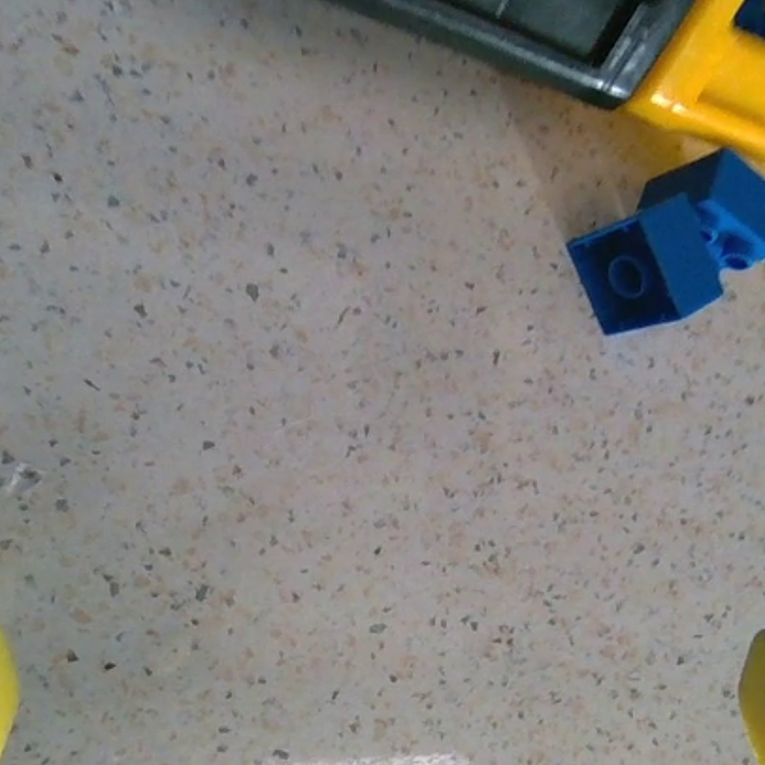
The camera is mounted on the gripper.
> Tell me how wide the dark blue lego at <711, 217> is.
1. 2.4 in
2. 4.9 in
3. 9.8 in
1
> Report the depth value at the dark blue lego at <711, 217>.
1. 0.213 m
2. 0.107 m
1
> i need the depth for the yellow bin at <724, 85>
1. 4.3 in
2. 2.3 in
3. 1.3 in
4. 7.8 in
4
